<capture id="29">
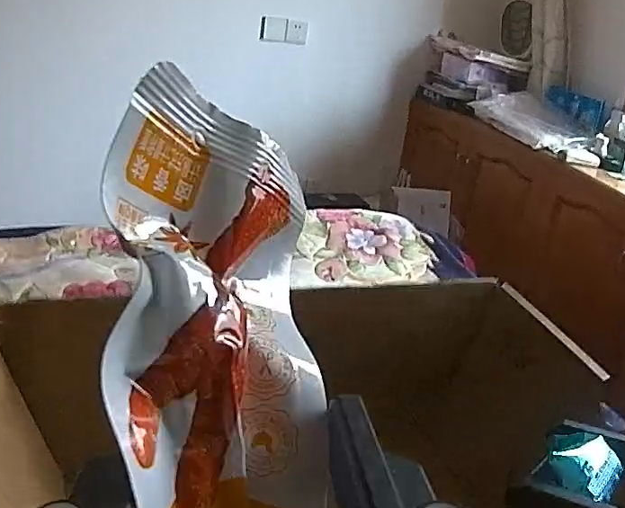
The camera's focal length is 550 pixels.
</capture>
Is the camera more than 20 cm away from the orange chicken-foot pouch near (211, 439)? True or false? false
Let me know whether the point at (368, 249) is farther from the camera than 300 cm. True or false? false
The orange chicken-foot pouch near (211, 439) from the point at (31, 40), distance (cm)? roughly 179 cm
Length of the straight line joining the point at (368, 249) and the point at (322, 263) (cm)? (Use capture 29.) roughly 13 cm
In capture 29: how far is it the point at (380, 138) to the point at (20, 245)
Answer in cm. roughly 155 cm
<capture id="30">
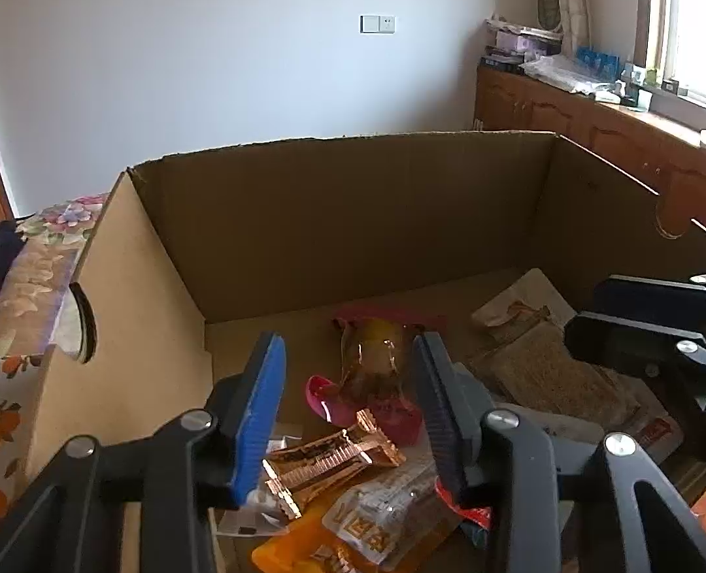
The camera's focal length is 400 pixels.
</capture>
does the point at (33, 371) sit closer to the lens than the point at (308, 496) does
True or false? false
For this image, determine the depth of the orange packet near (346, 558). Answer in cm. roughly 14 cm
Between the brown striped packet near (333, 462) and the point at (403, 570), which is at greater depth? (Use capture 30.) the brown striped packet near (333, 462)
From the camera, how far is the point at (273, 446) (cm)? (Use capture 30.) roughly 19 cm
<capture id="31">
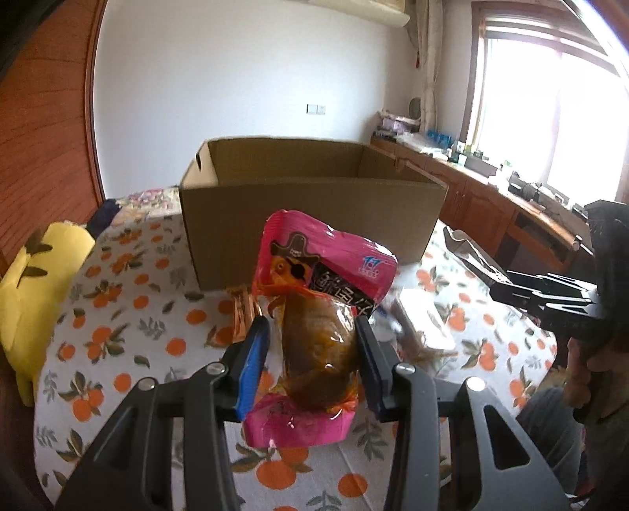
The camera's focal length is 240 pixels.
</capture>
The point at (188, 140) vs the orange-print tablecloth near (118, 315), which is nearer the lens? the orange-print tablecloth near (118, 315)
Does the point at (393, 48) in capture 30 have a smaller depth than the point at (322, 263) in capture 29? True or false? false
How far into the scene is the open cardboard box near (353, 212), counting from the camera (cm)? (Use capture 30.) roughly 26 cm
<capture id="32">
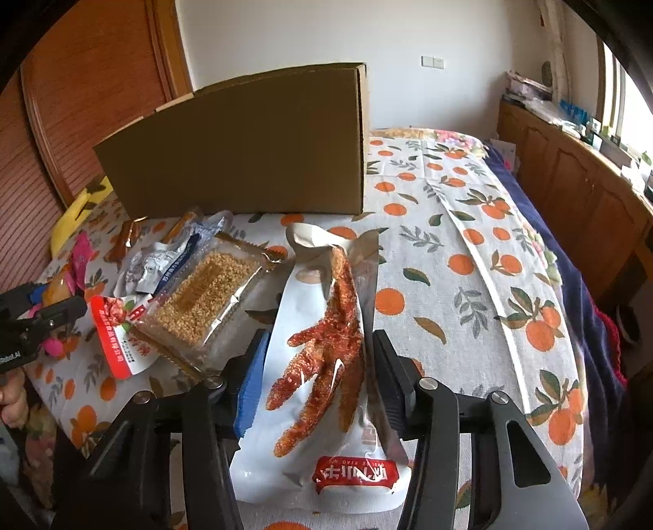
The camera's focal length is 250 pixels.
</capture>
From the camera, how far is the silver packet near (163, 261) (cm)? roughly 17 cm
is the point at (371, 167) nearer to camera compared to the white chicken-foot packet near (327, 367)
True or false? false
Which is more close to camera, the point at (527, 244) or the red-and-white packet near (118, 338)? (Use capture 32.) the red-and-white packet near (118, 338)
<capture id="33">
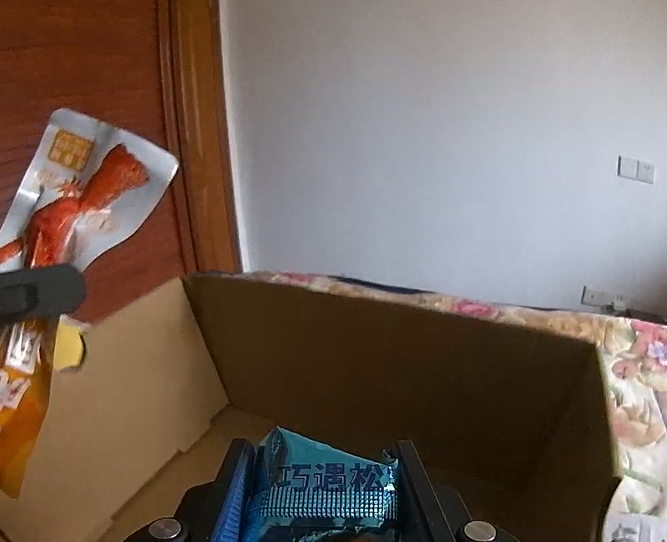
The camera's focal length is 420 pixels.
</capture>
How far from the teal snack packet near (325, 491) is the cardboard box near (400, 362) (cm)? roughly 18 cm
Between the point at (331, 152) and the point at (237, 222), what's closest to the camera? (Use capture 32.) the point at (331, 152)
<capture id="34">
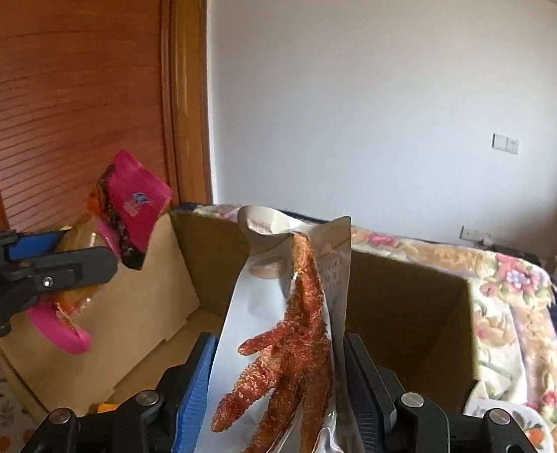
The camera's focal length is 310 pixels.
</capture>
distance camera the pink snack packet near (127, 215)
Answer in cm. roughly 14 cm
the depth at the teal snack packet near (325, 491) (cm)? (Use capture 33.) roughly 9 cm
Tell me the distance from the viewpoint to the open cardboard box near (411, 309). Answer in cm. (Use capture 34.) roughly 23 cm
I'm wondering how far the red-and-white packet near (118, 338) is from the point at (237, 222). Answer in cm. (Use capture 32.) roughly 15 cm
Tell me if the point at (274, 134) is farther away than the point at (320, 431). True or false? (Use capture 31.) true
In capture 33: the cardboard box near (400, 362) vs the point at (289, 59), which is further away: the point at (289, 59)
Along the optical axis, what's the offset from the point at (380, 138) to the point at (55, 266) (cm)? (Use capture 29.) roughly -125 cm
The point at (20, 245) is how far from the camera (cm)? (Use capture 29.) roughly 101 cm
